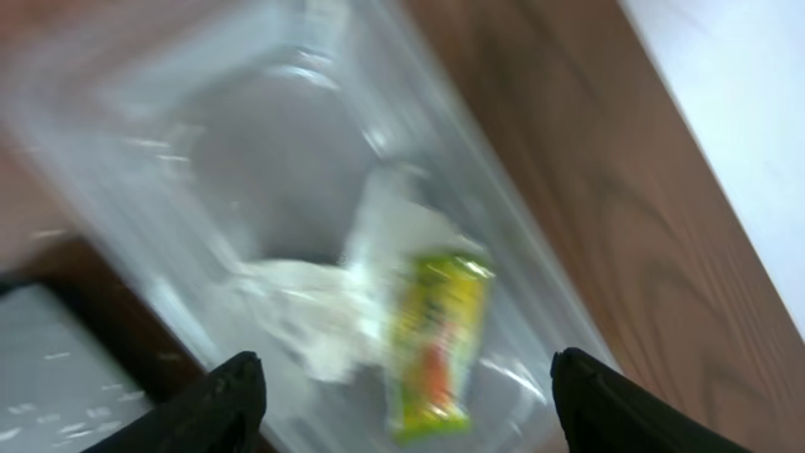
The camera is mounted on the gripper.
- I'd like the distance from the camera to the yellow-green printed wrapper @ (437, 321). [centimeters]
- 23.3cm
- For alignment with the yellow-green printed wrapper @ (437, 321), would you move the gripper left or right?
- right
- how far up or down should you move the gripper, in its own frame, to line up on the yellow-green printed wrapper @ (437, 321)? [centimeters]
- down by 7.8cm
